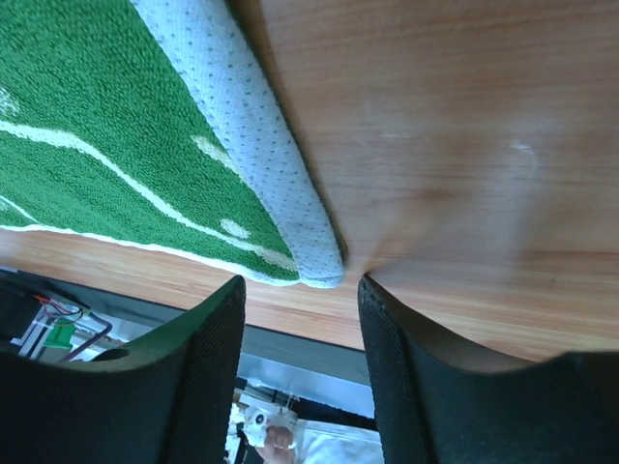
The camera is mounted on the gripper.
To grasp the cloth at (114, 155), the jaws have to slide left.
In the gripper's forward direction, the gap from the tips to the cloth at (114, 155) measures 7 millimetres.
